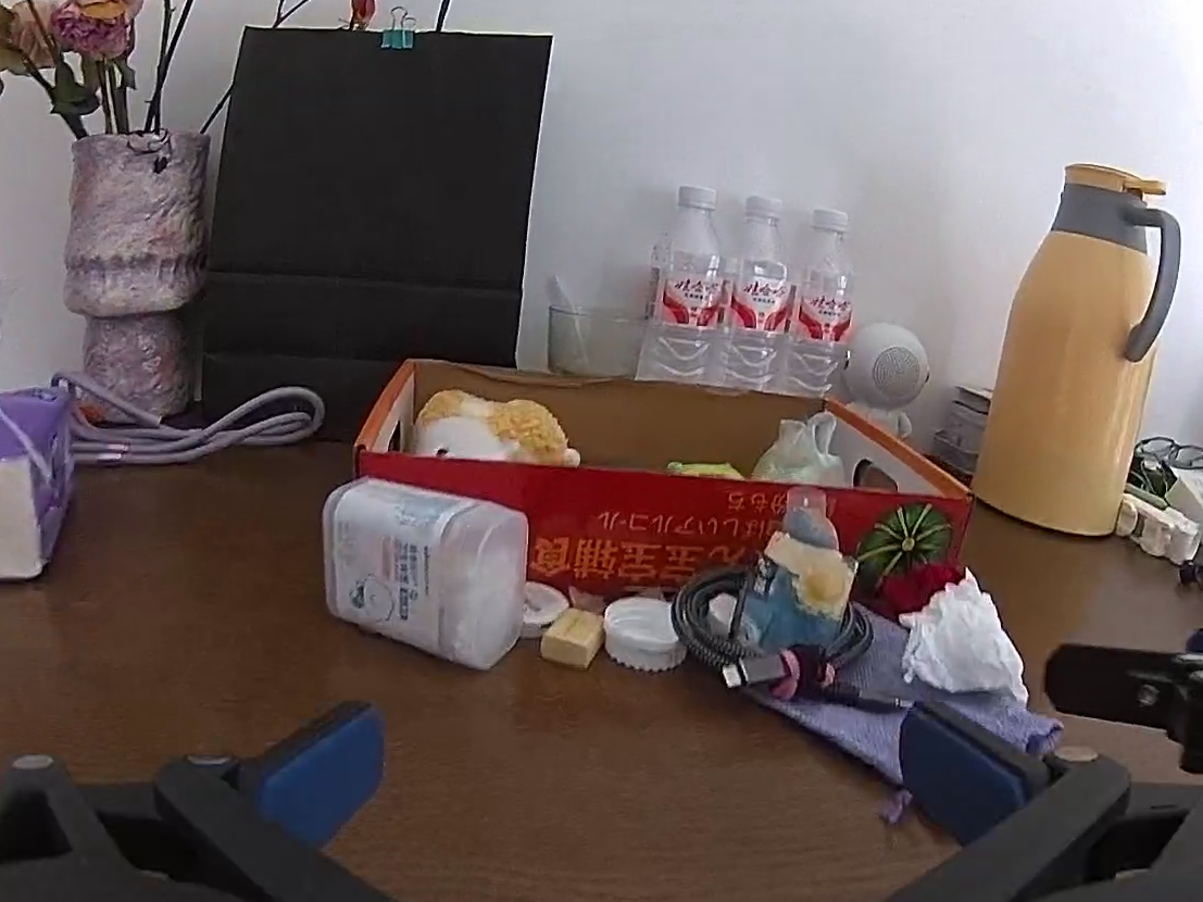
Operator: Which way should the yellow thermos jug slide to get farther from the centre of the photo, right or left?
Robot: right
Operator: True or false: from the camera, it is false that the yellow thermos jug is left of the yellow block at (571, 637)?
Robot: true
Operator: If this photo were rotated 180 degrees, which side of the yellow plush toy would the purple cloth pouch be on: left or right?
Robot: left
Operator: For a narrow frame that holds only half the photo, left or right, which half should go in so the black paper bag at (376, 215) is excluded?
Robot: right
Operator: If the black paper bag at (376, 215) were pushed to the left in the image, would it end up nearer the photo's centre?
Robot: no
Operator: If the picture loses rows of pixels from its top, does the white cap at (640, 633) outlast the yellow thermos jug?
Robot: yes
